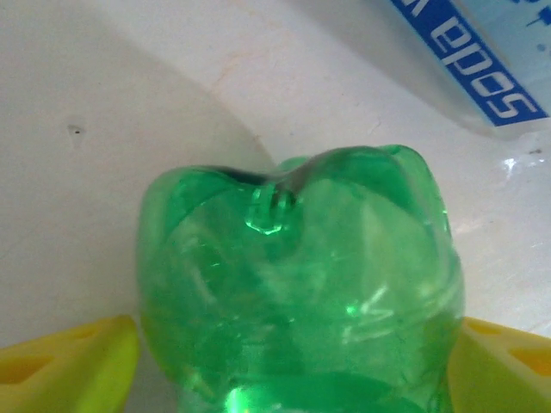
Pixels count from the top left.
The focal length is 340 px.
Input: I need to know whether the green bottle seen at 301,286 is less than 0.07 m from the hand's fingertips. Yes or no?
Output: yes
